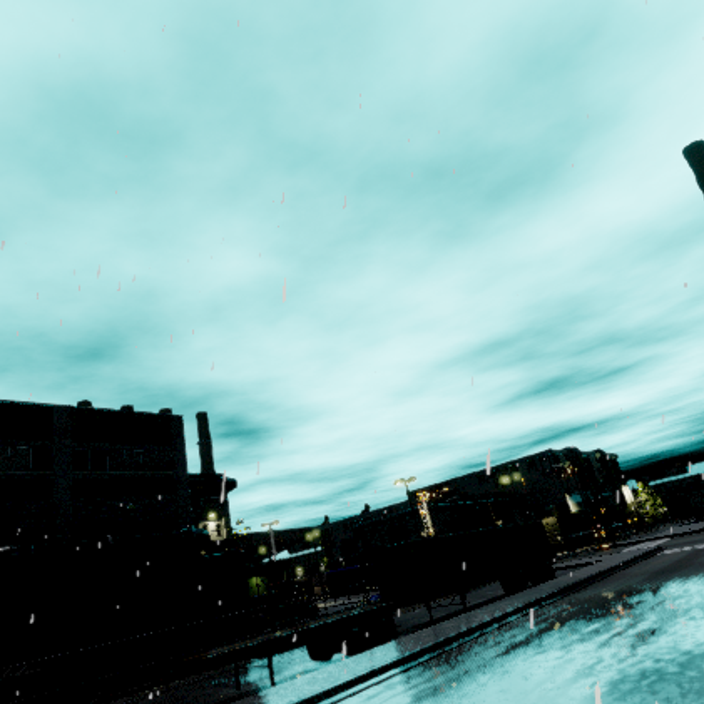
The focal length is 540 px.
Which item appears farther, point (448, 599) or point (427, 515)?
point (427, 515)

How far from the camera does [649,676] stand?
443 inches

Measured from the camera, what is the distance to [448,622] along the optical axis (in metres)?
23.3

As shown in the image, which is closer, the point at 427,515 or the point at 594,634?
the point at 594,634

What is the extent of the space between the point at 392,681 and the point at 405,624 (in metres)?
15.8

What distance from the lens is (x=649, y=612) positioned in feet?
59.5

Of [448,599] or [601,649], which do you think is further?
[448,599]

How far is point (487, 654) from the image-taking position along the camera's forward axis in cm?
1652

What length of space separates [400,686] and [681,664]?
660cm

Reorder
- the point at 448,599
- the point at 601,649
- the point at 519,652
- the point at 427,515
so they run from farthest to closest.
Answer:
1. the point at 427,515
2. the point at 448,599
3. the point at 519,652
4. the point at 601,649

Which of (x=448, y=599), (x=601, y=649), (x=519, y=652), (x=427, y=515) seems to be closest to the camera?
(x=601, y=649)

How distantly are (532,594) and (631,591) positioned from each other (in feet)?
16.7

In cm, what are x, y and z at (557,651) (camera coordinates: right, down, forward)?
(536, 802, 1513)

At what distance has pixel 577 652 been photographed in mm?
14476

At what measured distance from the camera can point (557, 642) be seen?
639 inches

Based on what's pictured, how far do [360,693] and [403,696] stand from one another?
1.81m

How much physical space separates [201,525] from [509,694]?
4720 centimetres

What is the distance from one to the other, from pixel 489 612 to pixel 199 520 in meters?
37.3

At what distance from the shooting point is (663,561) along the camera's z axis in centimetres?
3463

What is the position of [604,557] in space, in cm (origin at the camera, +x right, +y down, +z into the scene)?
(1919, 1603, 4398)

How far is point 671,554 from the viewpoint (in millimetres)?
38167

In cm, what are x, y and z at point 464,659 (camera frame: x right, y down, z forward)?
(316, 910, 1646)

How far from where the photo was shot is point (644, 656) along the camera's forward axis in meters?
12.9
